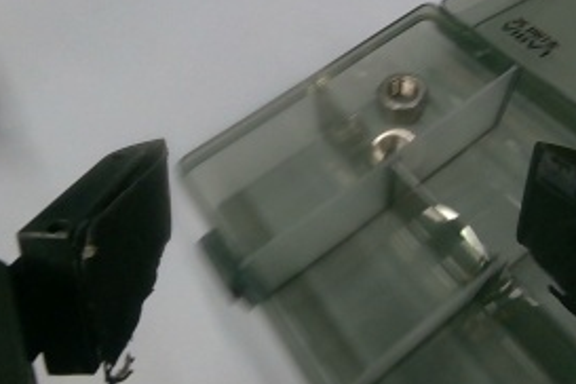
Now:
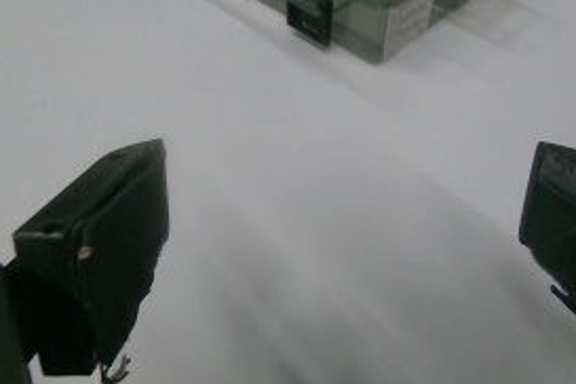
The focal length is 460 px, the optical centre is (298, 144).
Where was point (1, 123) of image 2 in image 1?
out of view
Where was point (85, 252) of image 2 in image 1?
on the gripper
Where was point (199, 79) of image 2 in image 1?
out of view
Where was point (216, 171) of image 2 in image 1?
out of view
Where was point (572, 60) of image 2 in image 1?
out of view
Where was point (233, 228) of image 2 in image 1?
out of view
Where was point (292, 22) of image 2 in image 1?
out of view
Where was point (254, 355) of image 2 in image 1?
out of view
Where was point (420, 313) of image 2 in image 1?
out of view
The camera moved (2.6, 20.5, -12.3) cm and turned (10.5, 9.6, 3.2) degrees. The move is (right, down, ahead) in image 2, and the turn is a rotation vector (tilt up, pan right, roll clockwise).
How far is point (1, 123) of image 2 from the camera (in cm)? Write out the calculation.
Same point in image 1: out of view, so can't triangulate
Depth by eye ≈ 20.1 cm
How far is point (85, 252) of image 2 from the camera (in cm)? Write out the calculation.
Same point in image 1: it moves with the camera, so can't triangulate
Depth by eye ≈ 6.3 cm
